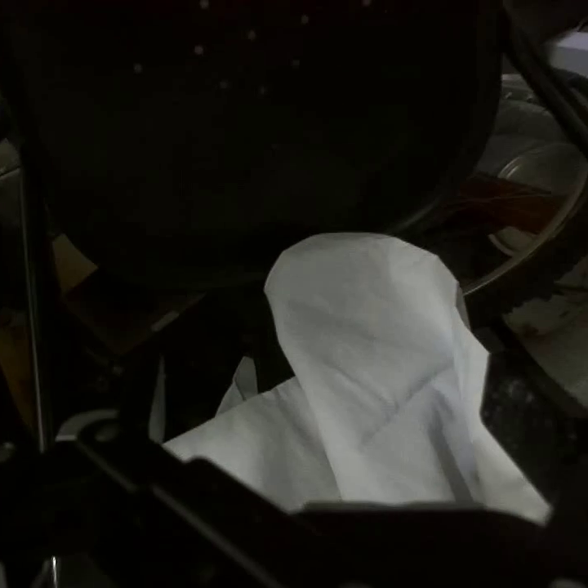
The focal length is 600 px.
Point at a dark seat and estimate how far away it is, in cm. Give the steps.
Location: (242, 125)
Endpoints: (24, 144), (483, 144)
Apparent size = 483 − 24 = 459 px
Physical size ≈ 39.5 cm
Distance from the camera = focal length × physical size / apparent size = 600 × 39.5 / 459 = 51.6 cm
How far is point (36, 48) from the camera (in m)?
0.442
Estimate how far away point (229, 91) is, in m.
0.480
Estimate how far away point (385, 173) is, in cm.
54.2
